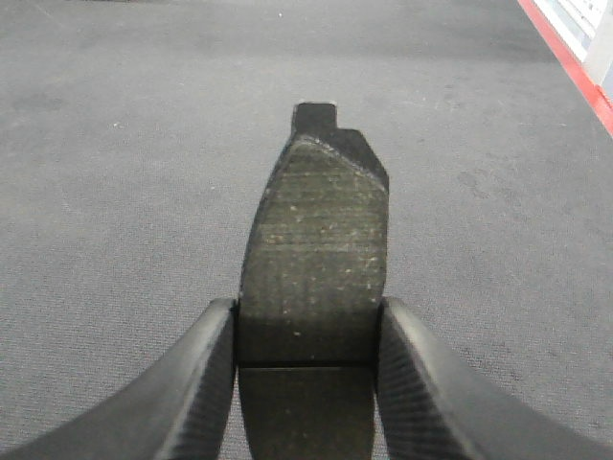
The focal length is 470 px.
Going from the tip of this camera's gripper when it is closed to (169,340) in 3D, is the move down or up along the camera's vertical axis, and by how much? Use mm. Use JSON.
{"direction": "down", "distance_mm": 68}

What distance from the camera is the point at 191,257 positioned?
1.416ft

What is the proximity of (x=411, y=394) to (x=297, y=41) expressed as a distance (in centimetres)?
76.8

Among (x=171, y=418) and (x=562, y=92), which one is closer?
(x=171, y=418)

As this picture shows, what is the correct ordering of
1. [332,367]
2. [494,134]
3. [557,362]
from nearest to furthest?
1. [332,367]
2. [557,362]
3. [494,134]

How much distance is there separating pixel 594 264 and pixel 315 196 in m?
0.412

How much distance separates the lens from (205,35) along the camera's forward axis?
797mm

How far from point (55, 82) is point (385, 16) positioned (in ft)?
1.854

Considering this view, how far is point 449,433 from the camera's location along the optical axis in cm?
6.8

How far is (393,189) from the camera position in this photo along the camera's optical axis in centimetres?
50.9

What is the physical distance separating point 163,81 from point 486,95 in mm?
452

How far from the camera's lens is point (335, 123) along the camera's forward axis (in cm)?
12.4

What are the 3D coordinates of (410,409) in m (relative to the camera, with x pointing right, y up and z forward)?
(0.020, -0.037, 0.091)

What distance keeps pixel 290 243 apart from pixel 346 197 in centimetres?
1.7

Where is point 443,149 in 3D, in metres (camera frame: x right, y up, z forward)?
(0.163, 0.077, 0.564)

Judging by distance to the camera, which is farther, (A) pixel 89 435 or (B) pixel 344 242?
(B) pixel 344 242

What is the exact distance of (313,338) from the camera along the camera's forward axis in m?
0.119

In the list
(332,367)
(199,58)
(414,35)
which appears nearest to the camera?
(332,367)

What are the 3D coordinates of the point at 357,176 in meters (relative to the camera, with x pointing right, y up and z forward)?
(0.012, 0.009, 0.113)

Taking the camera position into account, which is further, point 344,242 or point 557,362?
point 557,362

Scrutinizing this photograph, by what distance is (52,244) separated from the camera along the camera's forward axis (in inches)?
17.35

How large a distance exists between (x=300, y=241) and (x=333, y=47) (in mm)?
718

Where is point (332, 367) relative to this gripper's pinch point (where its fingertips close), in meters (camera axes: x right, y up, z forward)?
(0.007, -0.009, 0.001)

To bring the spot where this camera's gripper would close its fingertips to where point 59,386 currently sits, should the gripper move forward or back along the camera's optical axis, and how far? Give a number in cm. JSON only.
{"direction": "forward", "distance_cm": 22.1}

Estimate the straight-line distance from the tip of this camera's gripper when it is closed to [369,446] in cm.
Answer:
3.7

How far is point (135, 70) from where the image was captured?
0.699 m

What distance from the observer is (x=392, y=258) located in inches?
17.13
